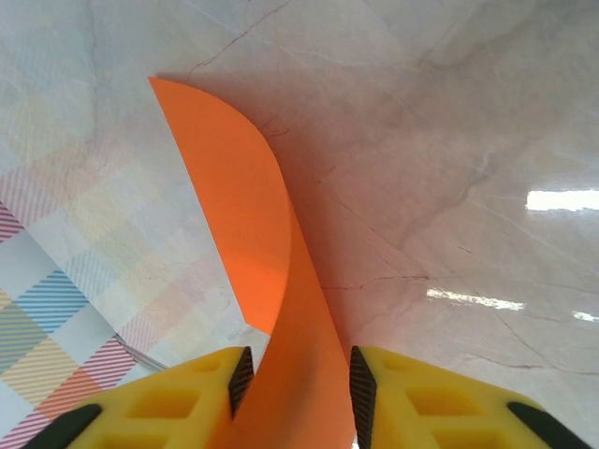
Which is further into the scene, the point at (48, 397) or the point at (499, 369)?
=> the point at (48, 397)
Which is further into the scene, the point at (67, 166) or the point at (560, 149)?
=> the point at (67, 166)
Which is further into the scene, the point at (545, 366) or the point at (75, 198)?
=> the point at (75, 198)
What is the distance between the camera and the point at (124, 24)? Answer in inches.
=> 6.2 inches
